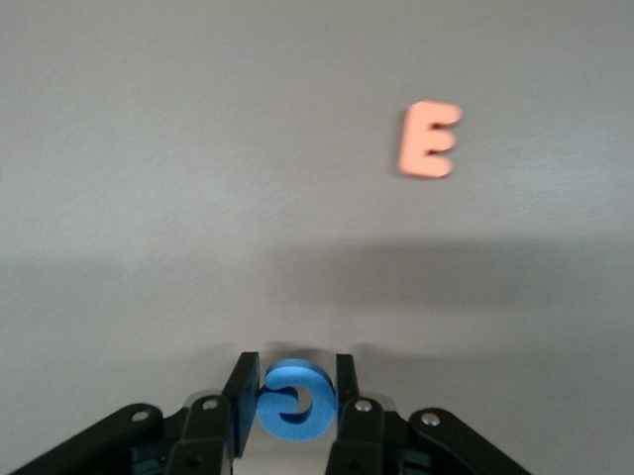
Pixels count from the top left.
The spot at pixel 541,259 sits 17.6 centimeters from the camera.
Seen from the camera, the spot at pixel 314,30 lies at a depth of 17.6 centimeters.
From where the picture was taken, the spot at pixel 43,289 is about 18.3 centimeters away.
